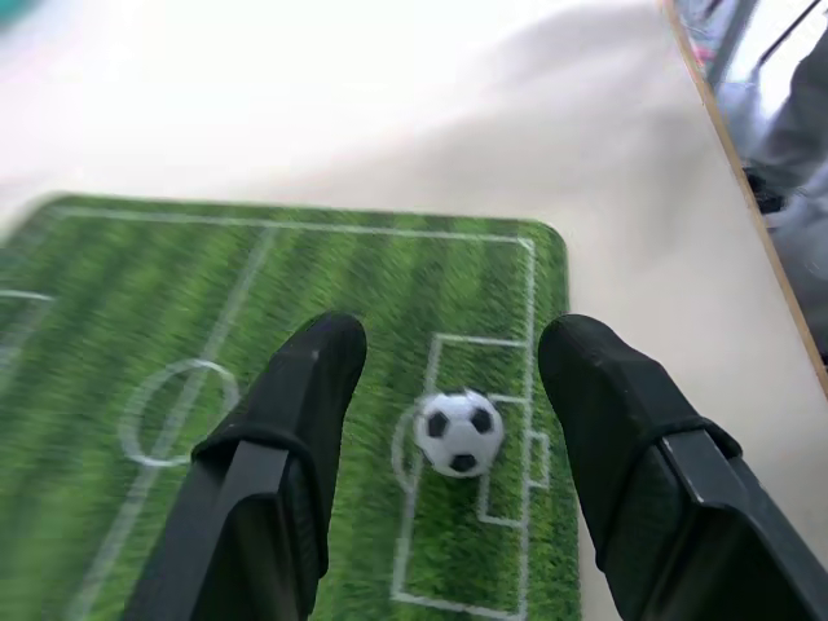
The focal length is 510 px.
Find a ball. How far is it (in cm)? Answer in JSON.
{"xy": [458, 427], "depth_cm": 13.6}
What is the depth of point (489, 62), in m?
0.302
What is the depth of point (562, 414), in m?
0.109
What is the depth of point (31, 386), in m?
0.181
